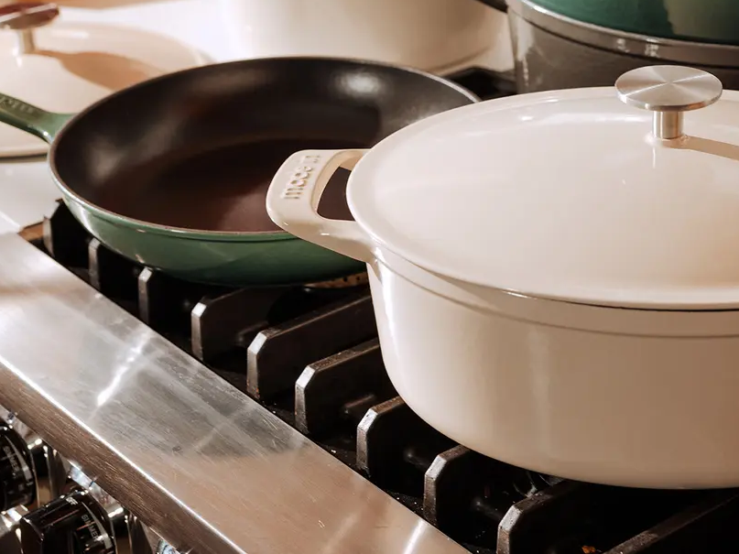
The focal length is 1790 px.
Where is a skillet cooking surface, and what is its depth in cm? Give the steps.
Pixel: (231, 135)
Edges: (59, 174), (460, 90)
Span in the image = sqrt((460 - 59)**2 + (174 - 90)**2) = 410 px
Real span ~ 27.3 cm
Depth = focal length * real span / span in the image = 1790 * 27.3 / 410 = 119.2 cm
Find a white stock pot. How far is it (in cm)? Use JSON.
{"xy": [666, 277], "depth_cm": 76.7}
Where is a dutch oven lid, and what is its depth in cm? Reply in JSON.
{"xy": [666, 198], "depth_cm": 81.1}
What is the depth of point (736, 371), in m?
0.77
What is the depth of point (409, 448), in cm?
91.0
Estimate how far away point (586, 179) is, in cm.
82.7
